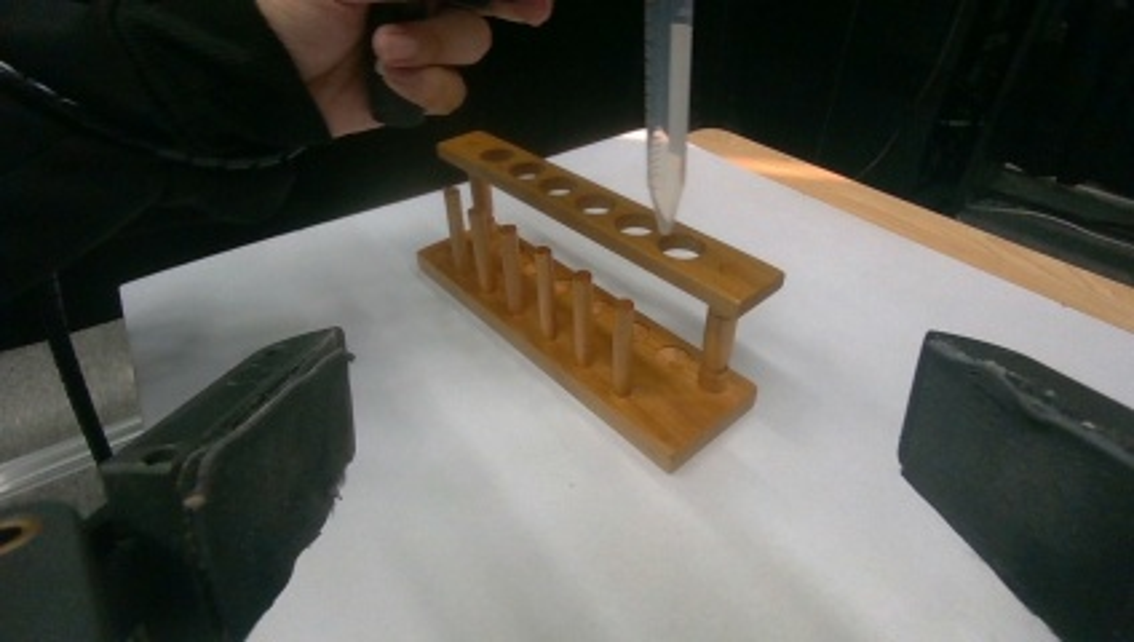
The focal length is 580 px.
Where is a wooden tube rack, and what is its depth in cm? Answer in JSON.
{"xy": [659, 383], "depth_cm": 30.4}
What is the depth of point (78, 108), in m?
0.226
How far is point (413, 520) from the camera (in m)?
0.262
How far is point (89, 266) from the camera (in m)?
1.176
